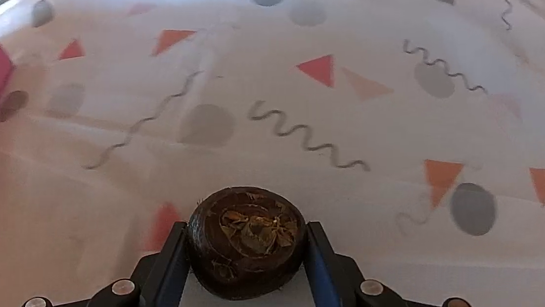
Judging by the image, how wide do you think the dark round fruit near (246, 234) is?
about 4.2 cm
What's the depth to the dark round fruit near (246, 234)?
about 10.1 cm
